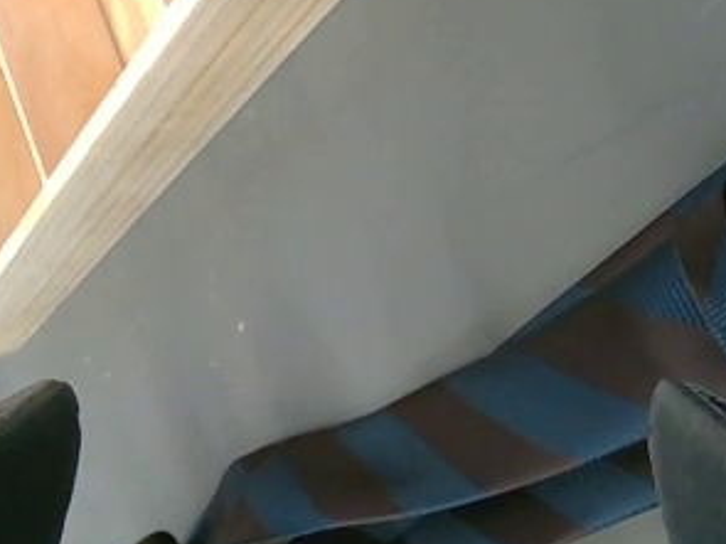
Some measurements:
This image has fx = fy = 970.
**Question:** How far away does the spot at (x=43, y=422) sit from the point where this was shot?
**Answer:** 13.4 centimetres

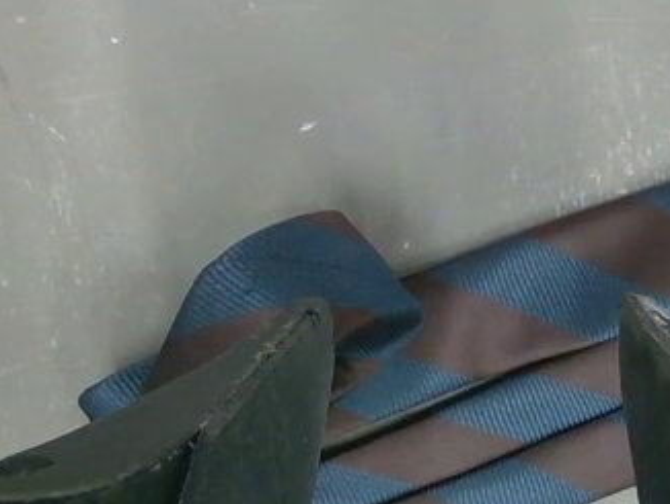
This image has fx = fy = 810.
**Question:** How far away does the spot at (x=572, y=169) sit from the point where this was shot?
**Answer:** 21.0 centimetres

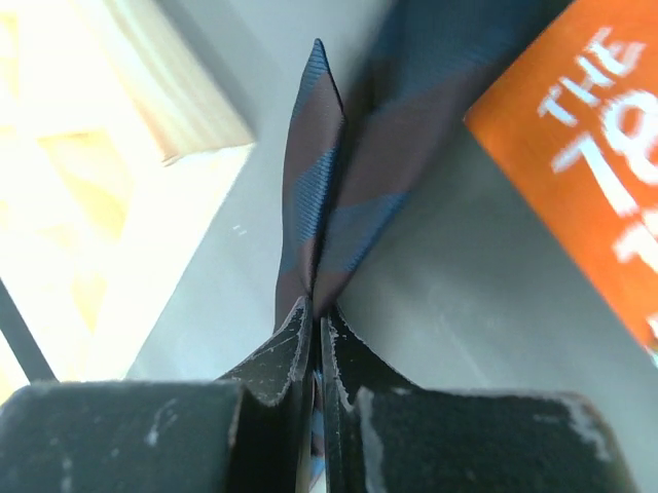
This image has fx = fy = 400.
**Question:** How far away does the spot at (x=212, y=306) sit from the point where this was shot?
**Answer:** 26.6 centimetres

